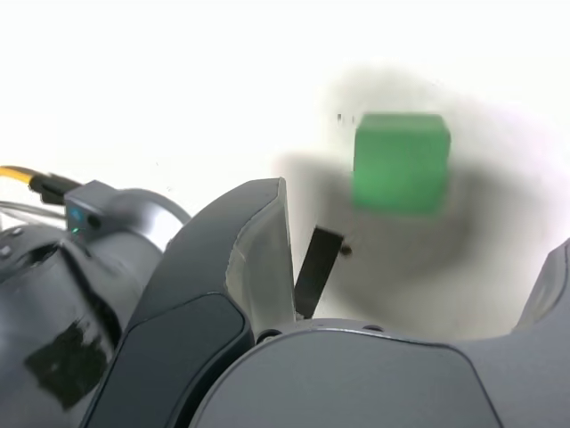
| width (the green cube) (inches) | 1.8 |
